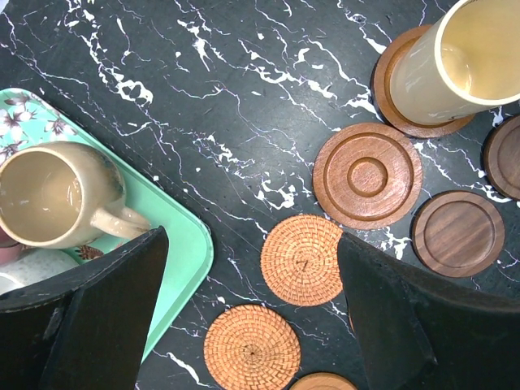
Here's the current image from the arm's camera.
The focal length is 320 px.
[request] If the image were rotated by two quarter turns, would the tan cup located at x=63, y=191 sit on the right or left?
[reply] right
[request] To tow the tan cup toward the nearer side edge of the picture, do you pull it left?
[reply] yes
